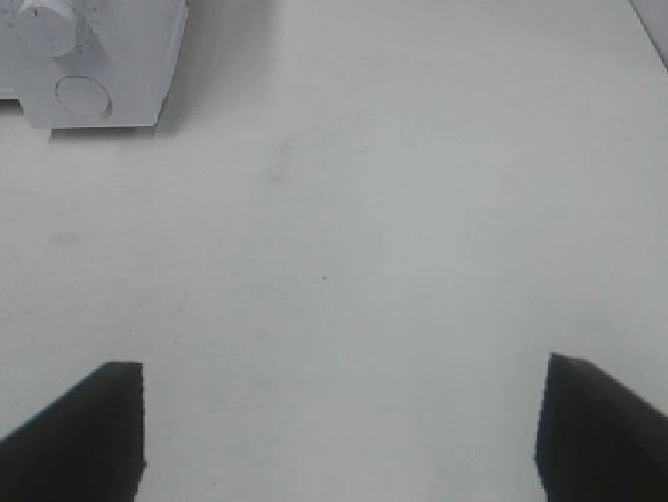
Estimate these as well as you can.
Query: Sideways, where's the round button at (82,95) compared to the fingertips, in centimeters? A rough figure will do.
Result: left: 17 cm
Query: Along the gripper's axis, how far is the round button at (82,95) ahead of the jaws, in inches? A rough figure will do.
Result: 16 in
